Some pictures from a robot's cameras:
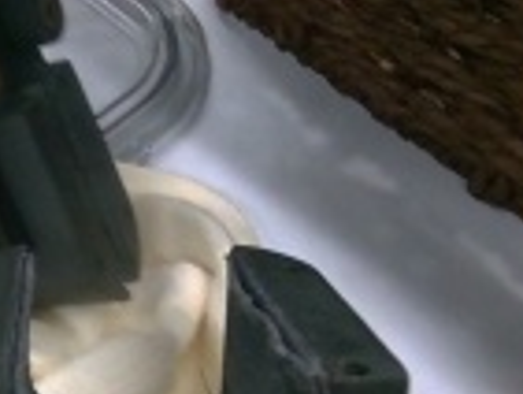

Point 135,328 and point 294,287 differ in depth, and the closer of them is point 294,287.
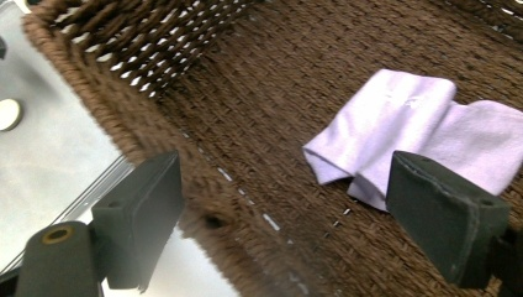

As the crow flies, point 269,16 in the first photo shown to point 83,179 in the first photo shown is 9.6 cm.
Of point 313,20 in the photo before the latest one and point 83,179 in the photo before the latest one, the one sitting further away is point 313,20 in the photo before the latest one.
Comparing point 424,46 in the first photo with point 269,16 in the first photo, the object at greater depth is point 269,16 in the first photo.
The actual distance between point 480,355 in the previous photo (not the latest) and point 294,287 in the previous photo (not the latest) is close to 9.0 cm.
